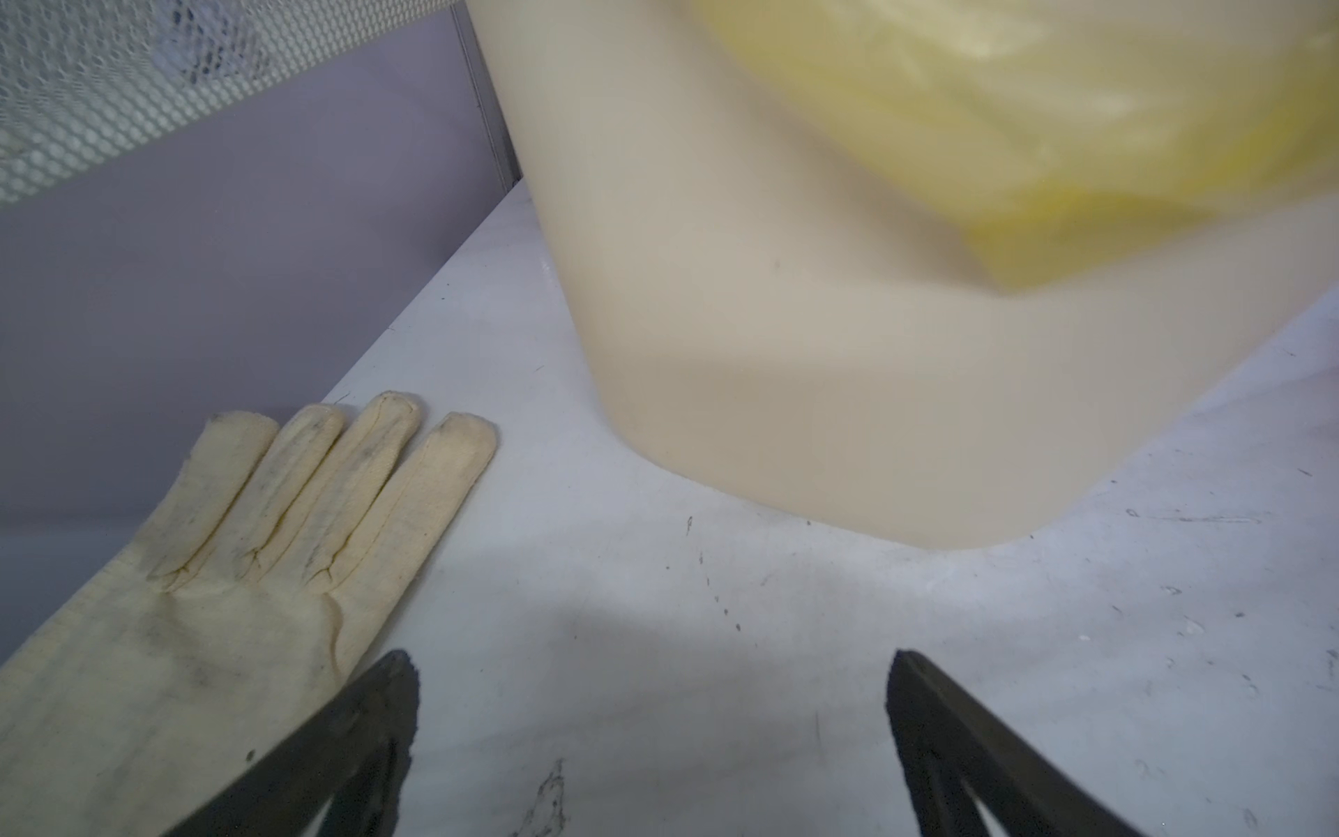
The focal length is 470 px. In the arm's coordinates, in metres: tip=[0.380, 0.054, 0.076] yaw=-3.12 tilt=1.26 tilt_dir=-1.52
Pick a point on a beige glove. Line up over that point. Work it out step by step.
Beige glove: at (217, 579)
Where the gripper would land: (675, 757)
Gap right in the picture ~ -0.168 m
Gap up in the picture ~ 0.055 m
Picture right, in the arm's axes = (cos(yaw), sin(yaw)) = (cos(-3.12), sin(-3.12)) = (-1.000, -0.022)
Picture up, in the arm's axes = (-sin(yaw), cos(yaw)) = (0.022, -1.000)
Move = gap right * picture right + gap up * picture up = -0.168 * (-1.000, -0.022) + 0.055 * (0.022, -1.000) = (0.169, -0.051) m
Target = tip + move = (0.380, 0.054) + (0.169, -0.051) = (0.549, 0.003) m
Distance to move = sqrt(0.169**2 + (-0.051)**2) = 0.177 m
Lined up before moving (within 0.02 m)? 0.177 >= 0.02, so no
